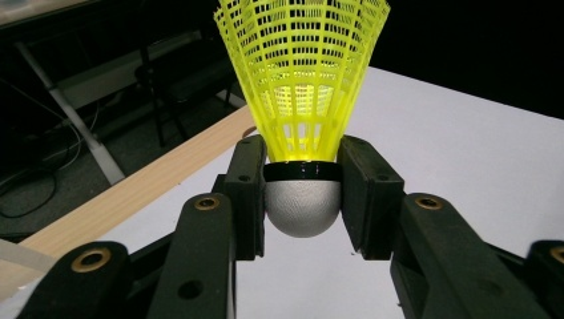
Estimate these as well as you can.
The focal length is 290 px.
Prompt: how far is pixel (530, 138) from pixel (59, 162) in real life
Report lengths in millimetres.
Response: Roughly 1881 millimetres

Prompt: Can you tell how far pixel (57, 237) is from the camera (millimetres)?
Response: Roughly 358 millimetres

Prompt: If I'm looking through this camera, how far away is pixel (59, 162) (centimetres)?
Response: Roughly 151.0 centimetres

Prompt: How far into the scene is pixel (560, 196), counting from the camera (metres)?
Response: Roughly 0.300 metres

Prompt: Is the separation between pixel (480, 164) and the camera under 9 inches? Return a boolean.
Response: False

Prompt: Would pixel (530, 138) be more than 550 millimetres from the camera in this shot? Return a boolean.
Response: False

